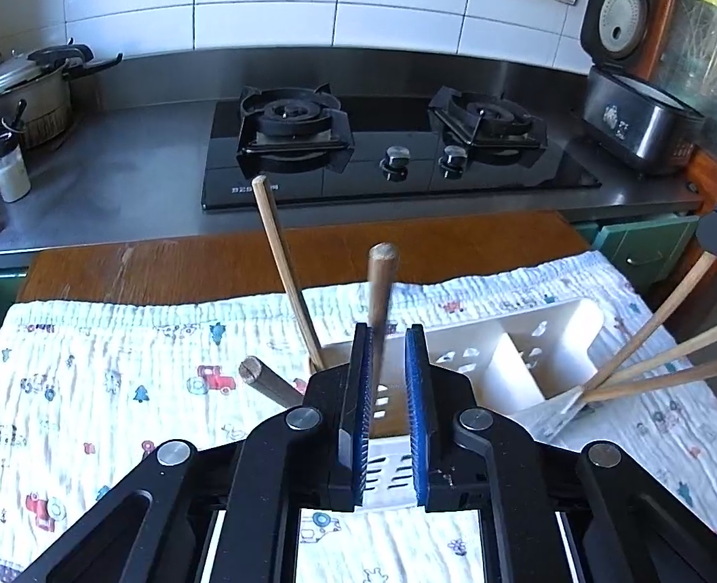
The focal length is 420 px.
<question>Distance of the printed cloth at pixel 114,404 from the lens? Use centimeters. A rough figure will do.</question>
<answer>32 cm.</answer>
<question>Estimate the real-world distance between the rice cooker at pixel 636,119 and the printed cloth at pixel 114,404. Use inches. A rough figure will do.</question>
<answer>41 in.</answer>
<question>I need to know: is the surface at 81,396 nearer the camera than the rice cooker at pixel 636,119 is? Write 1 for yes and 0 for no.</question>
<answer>1</answer>
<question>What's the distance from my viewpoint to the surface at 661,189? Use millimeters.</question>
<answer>770 mm.</answer>
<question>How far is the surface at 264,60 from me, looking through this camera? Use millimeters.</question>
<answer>819 mm.</answer>
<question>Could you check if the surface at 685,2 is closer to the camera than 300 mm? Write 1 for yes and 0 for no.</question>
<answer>0</answer>
